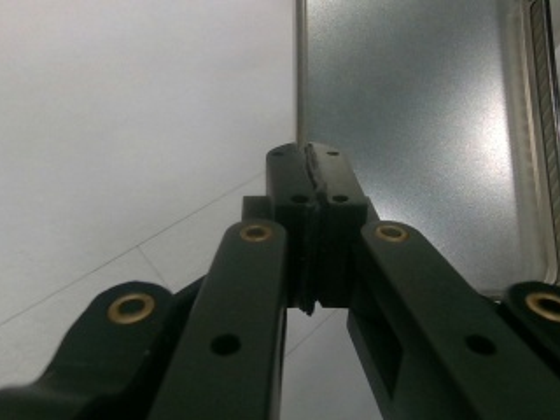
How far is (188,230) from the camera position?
211mm

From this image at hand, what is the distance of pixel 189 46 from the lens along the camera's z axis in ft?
1.049

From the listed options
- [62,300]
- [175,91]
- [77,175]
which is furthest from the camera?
[175,91]

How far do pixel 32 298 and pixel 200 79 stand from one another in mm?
193

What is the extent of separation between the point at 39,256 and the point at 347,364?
0.162 metres

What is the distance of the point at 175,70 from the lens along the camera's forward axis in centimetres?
29.8

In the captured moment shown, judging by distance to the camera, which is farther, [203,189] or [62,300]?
[203,189]

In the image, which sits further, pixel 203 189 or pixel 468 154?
pixel 203 189

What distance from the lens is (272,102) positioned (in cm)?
28.8

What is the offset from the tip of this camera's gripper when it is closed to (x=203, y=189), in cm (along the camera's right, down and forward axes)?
(-5.0, -0.8, 12.2)

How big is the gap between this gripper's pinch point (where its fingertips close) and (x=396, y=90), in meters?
0.050

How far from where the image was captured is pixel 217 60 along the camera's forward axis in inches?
12.28

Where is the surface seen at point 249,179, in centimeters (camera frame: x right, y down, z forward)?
(-1.9, -1.9, 23.9)

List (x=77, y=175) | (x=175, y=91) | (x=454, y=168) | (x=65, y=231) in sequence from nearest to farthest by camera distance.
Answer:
(x=454, y=168), (x=65, y=231), (x=77, y=175), (x=175, y=91)

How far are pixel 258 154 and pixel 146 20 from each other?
189 millimetres

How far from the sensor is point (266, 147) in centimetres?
25.7

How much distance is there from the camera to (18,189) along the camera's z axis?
214 millimetres

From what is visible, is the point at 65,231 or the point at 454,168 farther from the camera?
the point at 65,231

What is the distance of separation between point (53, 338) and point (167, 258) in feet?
0.202

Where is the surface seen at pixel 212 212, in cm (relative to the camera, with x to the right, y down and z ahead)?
(-3.9, 0.2, 22.0)

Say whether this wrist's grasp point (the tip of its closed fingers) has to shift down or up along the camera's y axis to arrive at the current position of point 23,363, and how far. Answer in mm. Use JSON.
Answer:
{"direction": "down", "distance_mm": 70}

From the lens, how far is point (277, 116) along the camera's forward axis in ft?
0.913

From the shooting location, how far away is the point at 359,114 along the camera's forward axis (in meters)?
0.119

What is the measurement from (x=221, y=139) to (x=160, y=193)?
0.196 feet

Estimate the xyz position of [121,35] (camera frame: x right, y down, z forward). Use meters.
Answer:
(-0.134, -0.147, 0.317)

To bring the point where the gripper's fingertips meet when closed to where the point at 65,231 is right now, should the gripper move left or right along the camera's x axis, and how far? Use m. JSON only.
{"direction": "left", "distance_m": 0.118}
